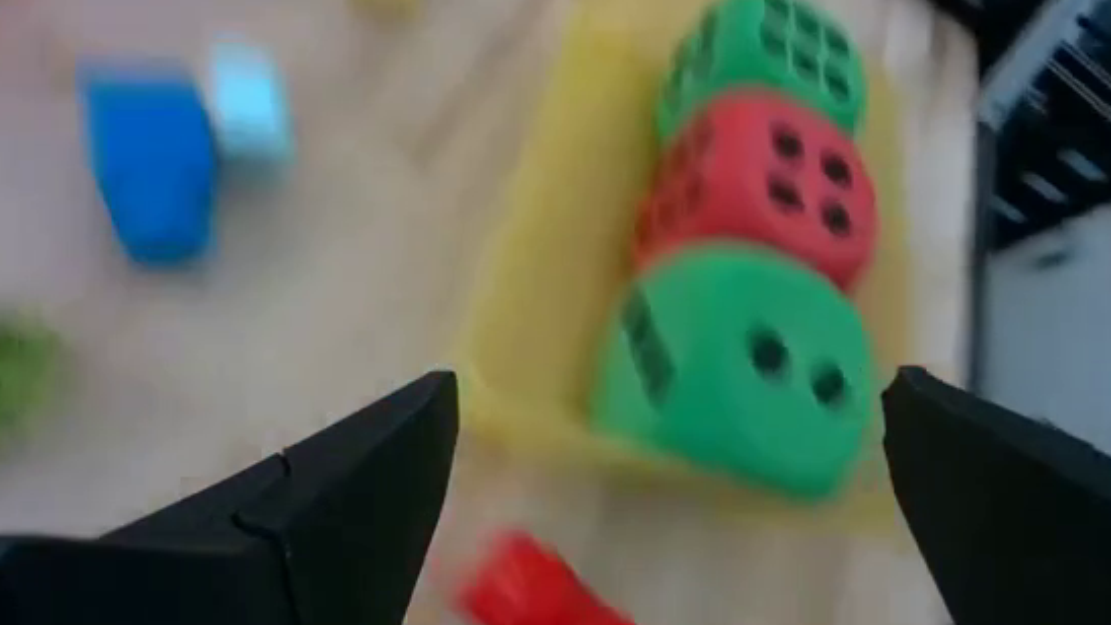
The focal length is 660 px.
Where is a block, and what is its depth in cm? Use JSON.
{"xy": [734, 374], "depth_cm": 20.9}
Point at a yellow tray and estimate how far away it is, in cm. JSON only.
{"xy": [554, 260], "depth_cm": 29.6}
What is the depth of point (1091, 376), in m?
2.034
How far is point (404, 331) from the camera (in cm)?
25.5
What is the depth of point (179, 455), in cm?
20.7
